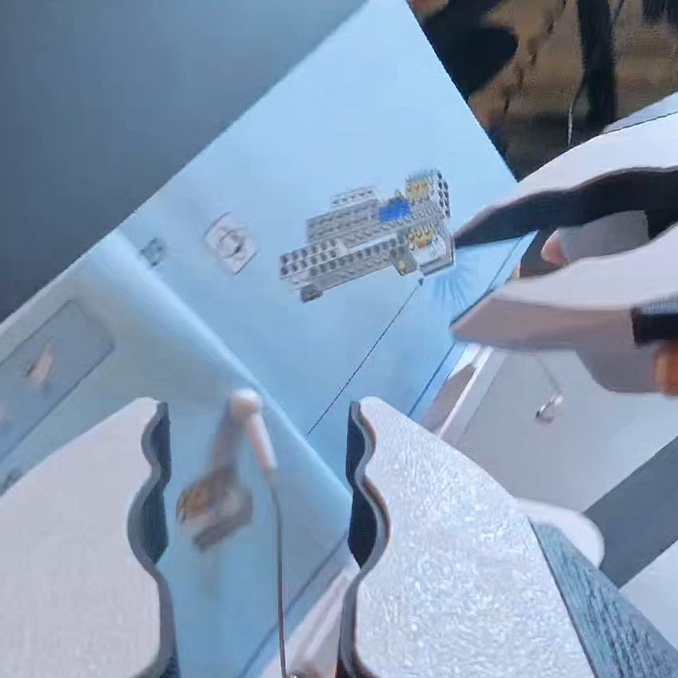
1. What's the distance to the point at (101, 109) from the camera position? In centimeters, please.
19.9 centimeters
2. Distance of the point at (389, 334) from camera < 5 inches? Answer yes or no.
no
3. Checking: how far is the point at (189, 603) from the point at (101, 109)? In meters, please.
0.149 meters
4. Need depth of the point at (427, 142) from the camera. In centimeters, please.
27.9 centimeters
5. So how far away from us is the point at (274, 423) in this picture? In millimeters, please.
213 millimeters
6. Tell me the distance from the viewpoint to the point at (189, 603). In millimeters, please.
175 millimeters
